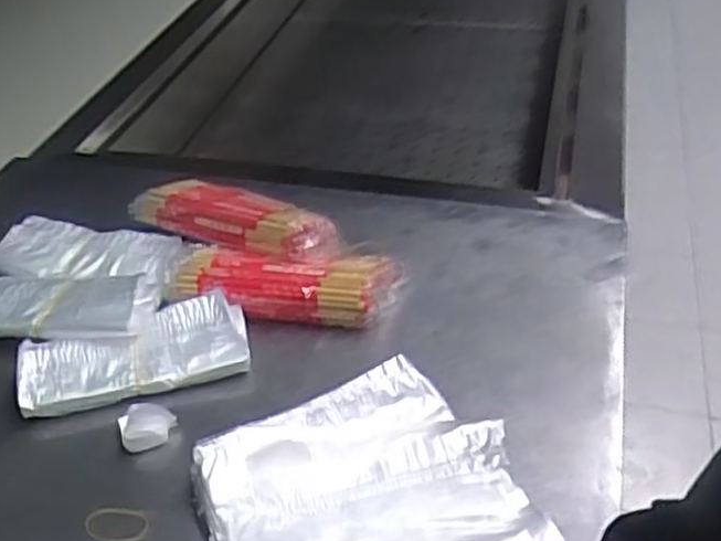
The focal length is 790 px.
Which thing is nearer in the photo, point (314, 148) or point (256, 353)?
point (256, 353)

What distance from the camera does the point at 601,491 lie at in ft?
2.057

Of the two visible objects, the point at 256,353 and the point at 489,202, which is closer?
the point at 256,353

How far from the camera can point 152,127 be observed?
1.316 meters

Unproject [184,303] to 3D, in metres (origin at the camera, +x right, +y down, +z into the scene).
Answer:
(-0.172, 0.032, 0.755)

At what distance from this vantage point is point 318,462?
0.614 metres

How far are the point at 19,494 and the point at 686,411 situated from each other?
5.393ft

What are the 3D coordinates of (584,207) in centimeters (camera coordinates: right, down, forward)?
(26.0, -7.4, 95.5)

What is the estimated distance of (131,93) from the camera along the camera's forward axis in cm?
129.1

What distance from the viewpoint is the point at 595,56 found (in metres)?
1.429

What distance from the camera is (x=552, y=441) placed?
66.8 cm

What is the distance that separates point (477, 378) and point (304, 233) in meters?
0.223

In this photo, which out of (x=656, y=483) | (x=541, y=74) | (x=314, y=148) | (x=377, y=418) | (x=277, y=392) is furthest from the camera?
(x=656, y=483)

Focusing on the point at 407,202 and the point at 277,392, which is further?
the point at 407,202

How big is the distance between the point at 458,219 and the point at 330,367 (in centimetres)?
26.3

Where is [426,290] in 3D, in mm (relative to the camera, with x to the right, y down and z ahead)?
(66, 21, 815)

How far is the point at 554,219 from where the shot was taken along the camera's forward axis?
91.5cm

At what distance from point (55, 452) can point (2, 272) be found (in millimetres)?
241

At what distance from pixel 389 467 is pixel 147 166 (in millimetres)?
587

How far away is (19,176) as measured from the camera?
40.33 inches

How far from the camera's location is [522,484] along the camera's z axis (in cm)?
63.3

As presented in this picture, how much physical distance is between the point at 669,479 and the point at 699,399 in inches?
9.43

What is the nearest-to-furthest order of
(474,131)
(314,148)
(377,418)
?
1. (377,418)
2. (314,148)
3. (474,131)
